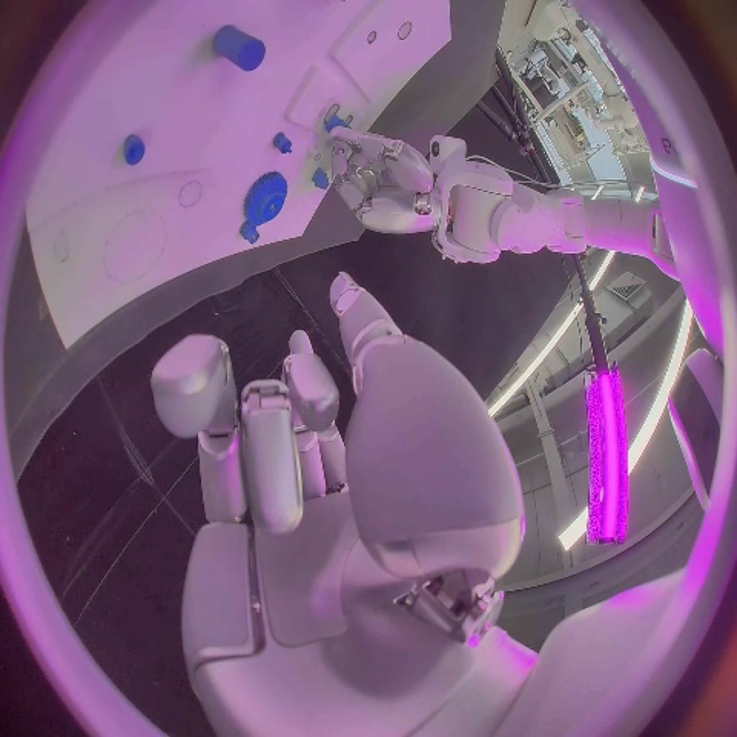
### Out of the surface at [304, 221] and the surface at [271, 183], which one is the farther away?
The surface at [304, 221]

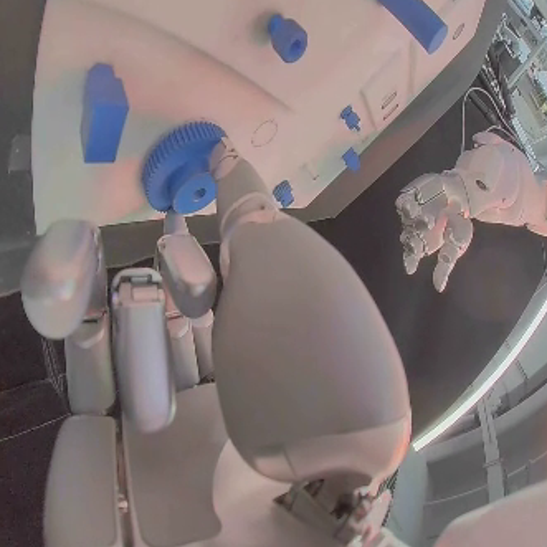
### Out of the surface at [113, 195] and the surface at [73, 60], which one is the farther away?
The surface at [113, 195]

